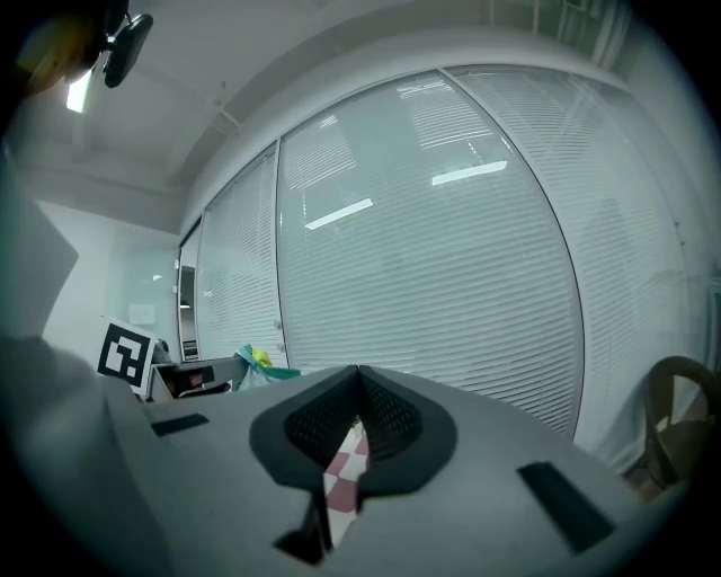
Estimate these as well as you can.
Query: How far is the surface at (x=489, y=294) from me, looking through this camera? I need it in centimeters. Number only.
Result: 42.0
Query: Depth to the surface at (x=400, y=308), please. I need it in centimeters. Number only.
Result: 51.9
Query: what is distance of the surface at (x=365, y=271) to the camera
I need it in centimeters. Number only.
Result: 57.3
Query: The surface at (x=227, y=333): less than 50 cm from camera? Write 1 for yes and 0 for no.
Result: 0
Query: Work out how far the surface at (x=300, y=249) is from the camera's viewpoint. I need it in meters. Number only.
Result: 0.692
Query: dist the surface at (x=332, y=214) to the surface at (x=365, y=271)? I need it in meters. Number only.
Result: 0.276
